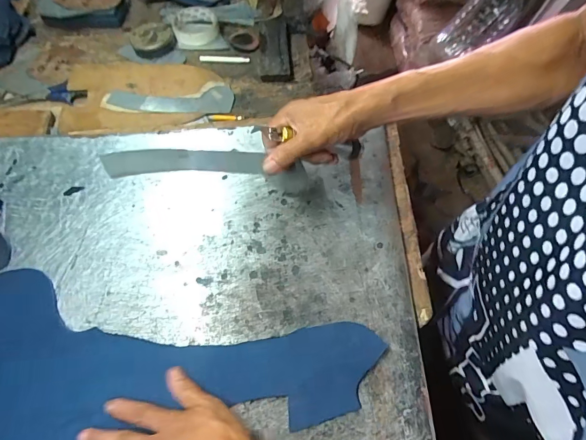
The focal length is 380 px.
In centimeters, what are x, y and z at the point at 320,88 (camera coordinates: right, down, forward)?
(7.1, -33.5, 96.1)

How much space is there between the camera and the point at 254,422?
38.7 cm

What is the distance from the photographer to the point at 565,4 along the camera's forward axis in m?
1.364

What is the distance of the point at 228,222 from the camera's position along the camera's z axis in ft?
1.624

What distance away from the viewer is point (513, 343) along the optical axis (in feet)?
0.992

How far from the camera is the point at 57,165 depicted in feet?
1.803

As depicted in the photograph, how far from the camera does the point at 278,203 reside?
1.652 feet

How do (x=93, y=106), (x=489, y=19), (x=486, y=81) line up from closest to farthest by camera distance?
(x=486, y=81) < (x=93, y=106) < (x=489, y=19)

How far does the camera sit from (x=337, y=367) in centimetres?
40.7

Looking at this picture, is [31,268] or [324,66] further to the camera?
[324,66]

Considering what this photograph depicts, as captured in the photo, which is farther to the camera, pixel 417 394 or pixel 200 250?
pixel 200 250

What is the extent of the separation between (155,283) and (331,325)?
220 mm

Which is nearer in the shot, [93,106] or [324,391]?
[324,391]

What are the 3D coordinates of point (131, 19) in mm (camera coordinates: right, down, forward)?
(-327, -405, 762)

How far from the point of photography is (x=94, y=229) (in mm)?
500

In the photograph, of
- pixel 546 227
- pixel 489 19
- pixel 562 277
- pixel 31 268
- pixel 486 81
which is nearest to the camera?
pixel 562 277

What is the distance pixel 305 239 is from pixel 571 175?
288mm

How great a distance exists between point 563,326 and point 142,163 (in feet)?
1.265

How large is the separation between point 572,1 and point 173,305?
5.655 ft

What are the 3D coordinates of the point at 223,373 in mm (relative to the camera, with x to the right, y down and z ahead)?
(-74, 163, 401)

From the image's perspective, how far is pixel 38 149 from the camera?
1.844ft

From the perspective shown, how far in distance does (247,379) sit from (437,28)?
1800 mm

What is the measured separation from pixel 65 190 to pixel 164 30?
13.96 inches
